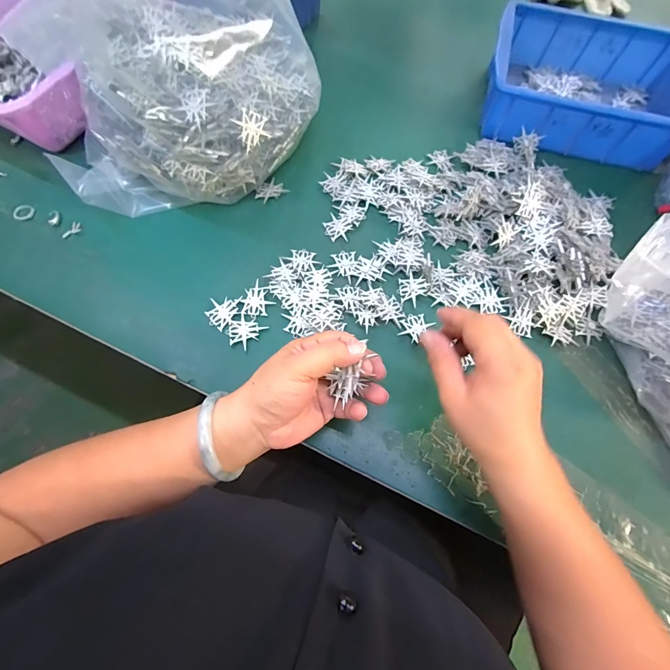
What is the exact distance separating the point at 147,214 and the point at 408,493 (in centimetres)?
40.4

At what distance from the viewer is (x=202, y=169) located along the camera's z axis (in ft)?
1.208

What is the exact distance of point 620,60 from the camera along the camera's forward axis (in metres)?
0.482

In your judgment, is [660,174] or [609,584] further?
[660,174]

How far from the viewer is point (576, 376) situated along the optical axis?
1.164 ft

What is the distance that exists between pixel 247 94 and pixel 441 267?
0.867 feet

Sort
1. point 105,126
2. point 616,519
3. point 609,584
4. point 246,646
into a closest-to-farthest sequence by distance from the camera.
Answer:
point 246,646 < point 609,584 < point 616,519 < point 105,126

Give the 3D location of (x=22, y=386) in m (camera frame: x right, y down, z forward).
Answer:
(-0.929, 0.153, 1.053)

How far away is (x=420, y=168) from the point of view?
1.429 feet

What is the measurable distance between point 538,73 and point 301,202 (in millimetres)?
392

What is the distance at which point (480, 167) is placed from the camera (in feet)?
1.417

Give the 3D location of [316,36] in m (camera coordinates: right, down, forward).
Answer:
(-0.028, -0.454, 0.537)

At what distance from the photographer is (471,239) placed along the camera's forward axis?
1.318 feet

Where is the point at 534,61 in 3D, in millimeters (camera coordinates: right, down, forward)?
(285, -390, 505)

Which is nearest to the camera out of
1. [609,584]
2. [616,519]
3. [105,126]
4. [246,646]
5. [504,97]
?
[246,646]

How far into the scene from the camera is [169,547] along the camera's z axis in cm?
18.8

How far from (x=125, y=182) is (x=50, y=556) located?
1.205ft

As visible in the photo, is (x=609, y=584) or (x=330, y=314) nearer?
(x=609, y=584)

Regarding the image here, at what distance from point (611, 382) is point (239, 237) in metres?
0.422

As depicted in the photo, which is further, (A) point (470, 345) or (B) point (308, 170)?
(B) point (308, 170)

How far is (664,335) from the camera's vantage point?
0.339m

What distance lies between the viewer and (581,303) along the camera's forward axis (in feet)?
1.220

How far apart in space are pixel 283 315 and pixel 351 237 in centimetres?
12.2
